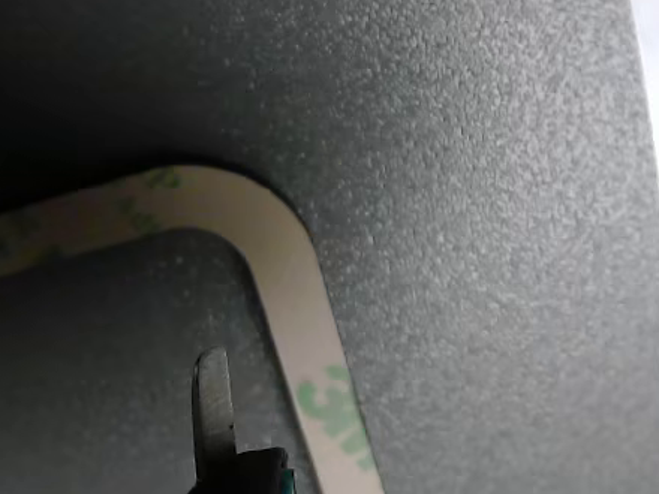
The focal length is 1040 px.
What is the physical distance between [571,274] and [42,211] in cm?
9.6

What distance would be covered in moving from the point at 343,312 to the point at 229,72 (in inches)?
1.90

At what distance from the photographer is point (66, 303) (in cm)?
18.1

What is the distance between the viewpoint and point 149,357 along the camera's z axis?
186mm

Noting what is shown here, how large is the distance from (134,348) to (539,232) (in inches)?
3.01

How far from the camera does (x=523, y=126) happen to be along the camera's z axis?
176 mm

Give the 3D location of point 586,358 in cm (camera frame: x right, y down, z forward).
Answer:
(4.9, 2.1, 19.4)

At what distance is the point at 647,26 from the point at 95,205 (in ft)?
0.332

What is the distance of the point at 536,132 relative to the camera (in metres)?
0.177

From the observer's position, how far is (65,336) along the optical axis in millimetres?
184

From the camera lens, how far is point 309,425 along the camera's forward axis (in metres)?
0.191

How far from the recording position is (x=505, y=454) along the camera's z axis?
7.90 inches

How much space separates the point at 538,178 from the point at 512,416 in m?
0.049

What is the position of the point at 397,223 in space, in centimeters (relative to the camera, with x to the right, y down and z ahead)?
(1.2, -0.4, 18.1)

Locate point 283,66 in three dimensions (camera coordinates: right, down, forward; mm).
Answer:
(-8, -30, 169)

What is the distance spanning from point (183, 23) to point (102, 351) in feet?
0.203

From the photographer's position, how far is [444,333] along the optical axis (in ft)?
0.622

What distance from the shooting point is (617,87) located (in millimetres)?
175
